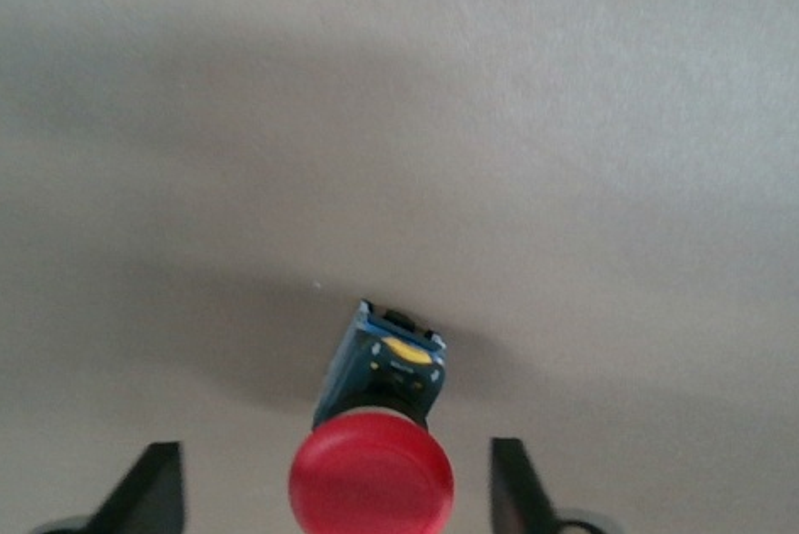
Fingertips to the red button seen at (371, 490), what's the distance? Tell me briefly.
The red button seen at (371, 490) sits 0.7 inches from the gripper's fingertips.
